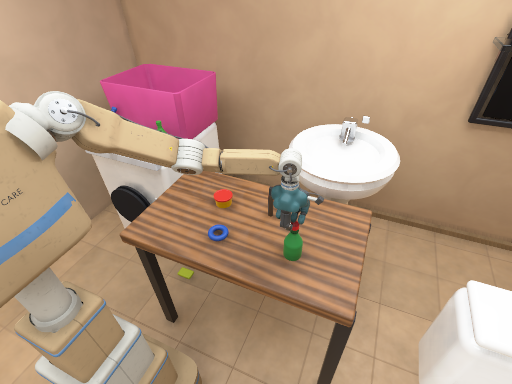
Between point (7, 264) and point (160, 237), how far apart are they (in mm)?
698

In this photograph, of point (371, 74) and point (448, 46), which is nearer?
point (448, 46)

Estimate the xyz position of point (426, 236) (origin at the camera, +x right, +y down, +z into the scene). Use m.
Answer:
(1.391, 0.363, 2.333)

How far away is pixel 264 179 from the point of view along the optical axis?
9.289ft

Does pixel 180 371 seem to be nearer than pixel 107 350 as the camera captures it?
No

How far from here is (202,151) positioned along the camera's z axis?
916mm

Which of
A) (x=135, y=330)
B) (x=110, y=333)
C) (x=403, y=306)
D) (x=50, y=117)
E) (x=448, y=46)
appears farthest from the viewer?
(x=403, y=306)

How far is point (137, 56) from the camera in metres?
2.576

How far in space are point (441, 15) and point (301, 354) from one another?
2074mm

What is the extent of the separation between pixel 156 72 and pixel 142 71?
10.2 cm

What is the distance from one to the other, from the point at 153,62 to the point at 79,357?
7.822 ft

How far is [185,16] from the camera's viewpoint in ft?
7.161

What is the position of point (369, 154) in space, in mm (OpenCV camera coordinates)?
(629, -208, 1584)

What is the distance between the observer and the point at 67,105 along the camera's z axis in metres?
0.669

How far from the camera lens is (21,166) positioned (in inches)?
23.88

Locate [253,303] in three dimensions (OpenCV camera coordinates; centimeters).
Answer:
(-1.7, 74.4, 190.7)

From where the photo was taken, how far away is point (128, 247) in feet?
7.576

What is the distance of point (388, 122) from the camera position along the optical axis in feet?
6.706

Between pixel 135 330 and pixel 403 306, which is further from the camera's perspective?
pixel 403 306

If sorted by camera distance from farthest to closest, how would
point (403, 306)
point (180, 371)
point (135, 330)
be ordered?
1. point (403, 306)
2. point (180, 371)
3. point (135, 330)

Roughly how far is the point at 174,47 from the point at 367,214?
80.55 inches

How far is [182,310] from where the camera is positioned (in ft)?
6.166

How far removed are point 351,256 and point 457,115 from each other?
53.57 inches
